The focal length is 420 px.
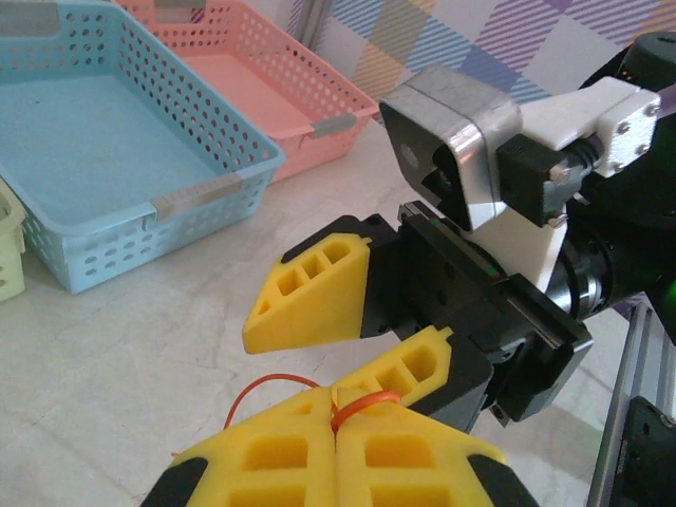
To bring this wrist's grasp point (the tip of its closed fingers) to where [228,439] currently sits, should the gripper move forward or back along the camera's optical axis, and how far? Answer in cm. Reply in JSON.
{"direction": "back", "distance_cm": 2.4}

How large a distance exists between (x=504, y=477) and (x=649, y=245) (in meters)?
0.174

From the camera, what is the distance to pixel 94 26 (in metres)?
0.450

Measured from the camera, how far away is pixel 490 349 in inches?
5.02

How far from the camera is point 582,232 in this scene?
180 millimetres

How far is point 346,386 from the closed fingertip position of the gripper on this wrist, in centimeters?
3.2

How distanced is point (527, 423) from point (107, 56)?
600 mm

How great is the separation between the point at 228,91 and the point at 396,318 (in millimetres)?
490

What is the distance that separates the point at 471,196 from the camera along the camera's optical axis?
12.1 cm

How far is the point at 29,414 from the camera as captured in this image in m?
0.253

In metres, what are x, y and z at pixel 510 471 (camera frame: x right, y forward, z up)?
(0.026, 0.060, -0.032)

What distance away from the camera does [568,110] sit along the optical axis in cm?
11.2

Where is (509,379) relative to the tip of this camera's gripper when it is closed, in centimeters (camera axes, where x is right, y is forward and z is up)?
(6.2, 5.3, -0.9)

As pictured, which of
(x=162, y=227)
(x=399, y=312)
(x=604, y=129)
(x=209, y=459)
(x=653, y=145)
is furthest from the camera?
(x=162, y=227)

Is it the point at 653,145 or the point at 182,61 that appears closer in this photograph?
the point at 653,145

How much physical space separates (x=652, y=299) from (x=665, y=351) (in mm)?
471

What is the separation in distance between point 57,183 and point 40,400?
20.1 centimetres

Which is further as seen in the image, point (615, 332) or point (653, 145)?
point (615, 332)

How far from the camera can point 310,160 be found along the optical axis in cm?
50.5

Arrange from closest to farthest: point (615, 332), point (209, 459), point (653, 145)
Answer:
1. point (209, 459)
2. point (653, 145)
3. point (615, 332)

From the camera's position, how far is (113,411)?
27.1 cm

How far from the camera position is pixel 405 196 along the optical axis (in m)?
0.573

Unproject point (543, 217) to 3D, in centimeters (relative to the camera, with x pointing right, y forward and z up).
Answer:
(6.0, 11.7, 1.1)

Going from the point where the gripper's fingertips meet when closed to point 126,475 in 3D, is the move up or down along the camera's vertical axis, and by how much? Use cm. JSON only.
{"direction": "down", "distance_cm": 10.0}

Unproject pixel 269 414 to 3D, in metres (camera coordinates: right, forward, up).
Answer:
(-0.012, 0.078, -0.030)

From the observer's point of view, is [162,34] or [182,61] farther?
[162,34]

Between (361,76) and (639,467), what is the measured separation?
0.695 m
